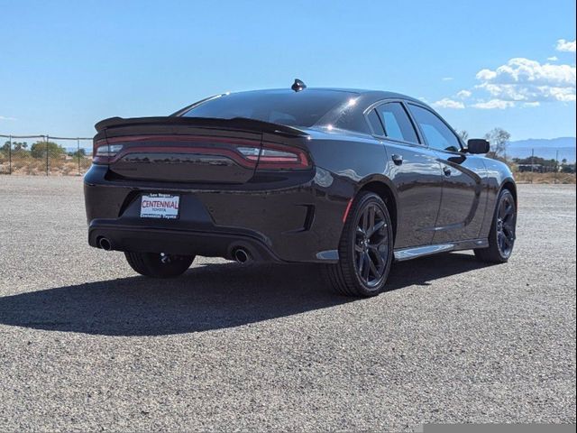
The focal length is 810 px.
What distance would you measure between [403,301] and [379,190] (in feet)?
2.75

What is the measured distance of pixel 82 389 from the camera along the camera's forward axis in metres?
3.35

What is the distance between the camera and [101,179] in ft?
18.0

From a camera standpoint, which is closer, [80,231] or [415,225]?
[415,225]

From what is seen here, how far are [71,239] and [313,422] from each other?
638 cm

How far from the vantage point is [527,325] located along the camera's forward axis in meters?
4.96

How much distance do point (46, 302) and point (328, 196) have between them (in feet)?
6.31

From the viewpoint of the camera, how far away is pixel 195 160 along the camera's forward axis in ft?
16.8

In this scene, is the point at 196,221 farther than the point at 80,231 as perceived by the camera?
No

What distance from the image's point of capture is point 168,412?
3.10 m

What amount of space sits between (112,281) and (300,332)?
2.17 metres

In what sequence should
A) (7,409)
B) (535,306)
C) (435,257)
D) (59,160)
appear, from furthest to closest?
(59,160), (435,257), (535,306), (7,409)

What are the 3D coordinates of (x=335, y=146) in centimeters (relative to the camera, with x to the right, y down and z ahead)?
(31, -45, 530)

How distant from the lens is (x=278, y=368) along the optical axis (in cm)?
376

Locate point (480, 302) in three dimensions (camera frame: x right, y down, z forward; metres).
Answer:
(1.35, 0.60, 5.69)

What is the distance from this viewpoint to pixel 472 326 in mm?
4863

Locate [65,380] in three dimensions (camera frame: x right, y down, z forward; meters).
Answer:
(-0.95, 0.70, 3.47)

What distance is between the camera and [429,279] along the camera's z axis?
680 centimetres

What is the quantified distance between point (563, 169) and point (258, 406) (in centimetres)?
4858

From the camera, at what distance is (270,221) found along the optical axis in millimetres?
4984

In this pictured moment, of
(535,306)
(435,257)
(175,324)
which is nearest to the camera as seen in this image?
(175,324)

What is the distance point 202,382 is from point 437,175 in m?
3.64

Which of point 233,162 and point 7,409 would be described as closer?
point 7,409
